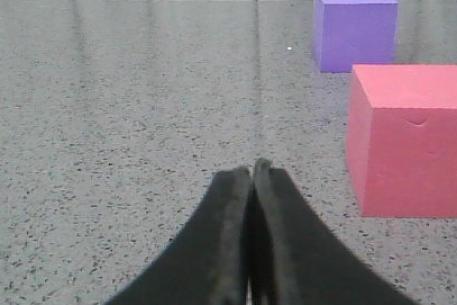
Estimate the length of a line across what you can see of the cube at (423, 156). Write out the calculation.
Actual span ≈ 8.2 cm
Opposite edges: (422, 216), (425, 64)
Span in the image = √((425 - 422)² + (216 - 64)²) = 152 px
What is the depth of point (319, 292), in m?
0.071
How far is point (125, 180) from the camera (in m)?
0.311
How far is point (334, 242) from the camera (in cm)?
8.6
